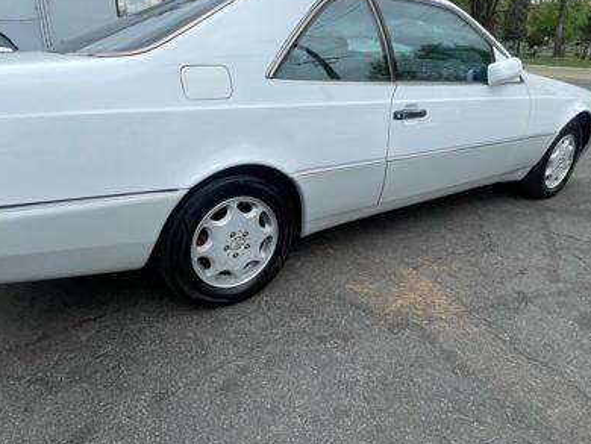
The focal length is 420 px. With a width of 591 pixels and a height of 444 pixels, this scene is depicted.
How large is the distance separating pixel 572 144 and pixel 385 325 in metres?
2.88

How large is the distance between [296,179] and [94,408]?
132cm

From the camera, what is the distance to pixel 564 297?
2.46 m

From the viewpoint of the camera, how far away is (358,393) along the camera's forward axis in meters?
1.73

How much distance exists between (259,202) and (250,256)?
0.99ft

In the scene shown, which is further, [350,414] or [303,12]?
[303,12]

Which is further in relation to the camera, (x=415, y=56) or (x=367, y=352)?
(x=415, y=56)

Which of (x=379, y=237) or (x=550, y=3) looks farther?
(x=550, y=3)

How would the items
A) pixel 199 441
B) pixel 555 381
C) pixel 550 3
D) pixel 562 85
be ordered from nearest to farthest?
pixel 199 441 < pixel 555 381 < pixel 562 85 < pixel 550 3

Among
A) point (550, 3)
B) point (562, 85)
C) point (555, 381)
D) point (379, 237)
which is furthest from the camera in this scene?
point (550, 3)

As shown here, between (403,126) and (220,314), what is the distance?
4.74ft

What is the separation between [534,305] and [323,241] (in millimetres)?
1246

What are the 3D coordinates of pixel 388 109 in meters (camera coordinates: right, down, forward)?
(0.50, -0.61, 2.34)

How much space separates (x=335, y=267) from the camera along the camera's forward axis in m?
2.62

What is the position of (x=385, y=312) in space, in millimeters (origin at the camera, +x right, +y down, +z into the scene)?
(451, 463, 2238)

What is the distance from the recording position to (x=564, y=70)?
23.4 m

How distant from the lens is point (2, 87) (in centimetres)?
135

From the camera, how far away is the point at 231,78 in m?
1.80

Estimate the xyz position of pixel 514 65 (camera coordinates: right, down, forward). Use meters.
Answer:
(1.41, -1.02, 2.86)

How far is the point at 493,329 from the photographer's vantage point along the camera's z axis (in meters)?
2.16

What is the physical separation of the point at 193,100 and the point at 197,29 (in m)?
0.32

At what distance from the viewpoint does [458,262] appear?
2774mm

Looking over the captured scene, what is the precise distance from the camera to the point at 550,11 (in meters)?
48.8
